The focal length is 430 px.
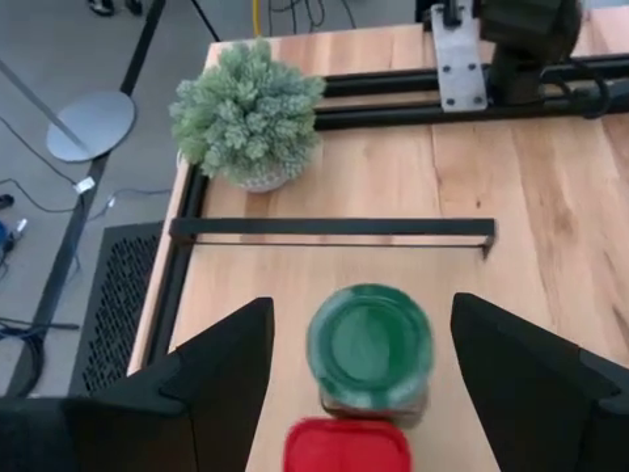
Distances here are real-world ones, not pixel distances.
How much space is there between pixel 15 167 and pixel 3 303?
0.631 metres

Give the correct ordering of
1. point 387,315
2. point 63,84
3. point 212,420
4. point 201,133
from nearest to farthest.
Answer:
point 212,420 → point 387,315 → point 201,133 → point 63,84

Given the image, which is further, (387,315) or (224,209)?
(224,209)

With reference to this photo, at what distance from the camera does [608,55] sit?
48.3 cm

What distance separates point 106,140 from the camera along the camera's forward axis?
1.766 metres

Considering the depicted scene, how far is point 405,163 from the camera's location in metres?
0.485

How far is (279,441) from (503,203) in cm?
33.6

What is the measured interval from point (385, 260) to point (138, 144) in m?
1.712

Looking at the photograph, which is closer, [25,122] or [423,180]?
[423,180]

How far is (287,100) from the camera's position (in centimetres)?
39.6

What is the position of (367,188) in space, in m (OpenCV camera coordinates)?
(0.060, -0.054, 0.477)

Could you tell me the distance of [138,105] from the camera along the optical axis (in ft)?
6.131

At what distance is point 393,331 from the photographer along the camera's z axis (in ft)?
0.480

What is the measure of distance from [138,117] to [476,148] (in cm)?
169.4

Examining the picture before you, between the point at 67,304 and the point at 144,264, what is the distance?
0.836 meters

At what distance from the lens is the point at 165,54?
201.3cm

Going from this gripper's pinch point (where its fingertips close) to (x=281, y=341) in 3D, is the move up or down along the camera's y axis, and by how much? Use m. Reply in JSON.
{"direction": "down", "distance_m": 0.044}

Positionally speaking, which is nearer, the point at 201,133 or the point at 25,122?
the point at 201,133

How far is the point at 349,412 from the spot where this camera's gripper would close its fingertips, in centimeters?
6.3

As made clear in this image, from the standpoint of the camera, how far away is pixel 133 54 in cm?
204.4

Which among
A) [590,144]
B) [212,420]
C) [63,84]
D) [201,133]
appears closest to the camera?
[212,420]

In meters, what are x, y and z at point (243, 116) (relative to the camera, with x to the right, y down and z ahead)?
(-0.067, -0.113, 0.404)

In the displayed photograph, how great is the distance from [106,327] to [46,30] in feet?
7.194

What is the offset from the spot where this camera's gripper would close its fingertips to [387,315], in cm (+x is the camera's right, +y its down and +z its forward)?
(1.2, 0.8, 4.0)

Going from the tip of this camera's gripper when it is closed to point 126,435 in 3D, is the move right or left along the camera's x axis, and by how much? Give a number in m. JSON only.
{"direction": "left", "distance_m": 0.033}

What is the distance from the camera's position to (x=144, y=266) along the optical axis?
0.806 m

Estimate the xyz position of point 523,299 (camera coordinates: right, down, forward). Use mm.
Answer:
(197, 60, 390)
